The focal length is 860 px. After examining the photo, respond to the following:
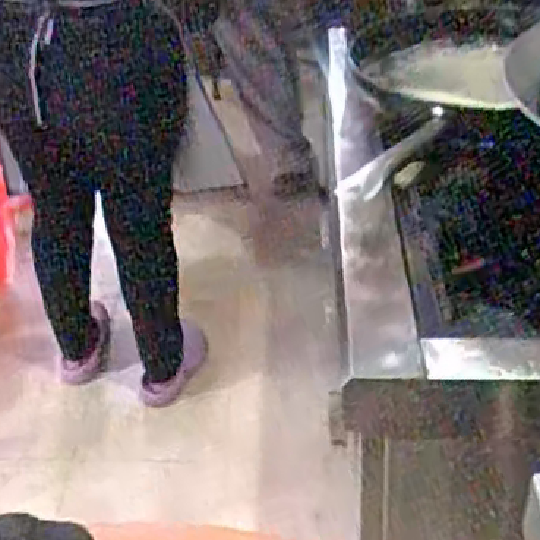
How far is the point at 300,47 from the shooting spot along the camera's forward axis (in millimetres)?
2820

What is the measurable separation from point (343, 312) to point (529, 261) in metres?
0.210

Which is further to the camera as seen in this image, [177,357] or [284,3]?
[284,3]

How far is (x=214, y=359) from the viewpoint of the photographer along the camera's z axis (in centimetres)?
246.0

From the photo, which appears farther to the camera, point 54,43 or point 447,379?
point 54,43

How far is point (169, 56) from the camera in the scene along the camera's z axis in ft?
5.977

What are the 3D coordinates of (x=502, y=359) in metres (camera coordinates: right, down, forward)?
(0.194, 0.074, 0.759)

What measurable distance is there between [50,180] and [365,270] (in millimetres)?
1362

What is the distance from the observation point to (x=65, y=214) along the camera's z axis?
2.128 meters

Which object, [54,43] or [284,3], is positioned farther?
[284,3]

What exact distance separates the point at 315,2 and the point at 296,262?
772mm

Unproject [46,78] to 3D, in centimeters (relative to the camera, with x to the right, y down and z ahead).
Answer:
(-47.8, -40.9, 178.4)

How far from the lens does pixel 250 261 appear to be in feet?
8.288

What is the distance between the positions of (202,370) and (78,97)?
68.6 centimetres

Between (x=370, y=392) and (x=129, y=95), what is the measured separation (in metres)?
1.253

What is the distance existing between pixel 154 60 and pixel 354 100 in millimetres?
704

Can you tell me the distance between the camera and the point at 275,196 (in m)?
2.555

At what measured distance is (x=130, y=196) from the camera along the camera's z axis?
6.697ft

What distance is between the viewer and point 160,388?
6.420 feet

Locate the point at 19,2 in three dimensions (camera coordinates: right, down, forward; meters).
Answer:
(-0.466, -0.499, 1.543)

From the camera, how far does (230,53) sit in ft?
9.424

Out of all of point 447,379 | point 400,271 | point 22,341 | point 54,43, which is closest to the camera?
point 447,379

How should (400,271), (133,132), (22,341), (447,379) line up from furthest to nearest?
1. (22,341)
2. (133,132)
3. (400,271)
4. (447,379)
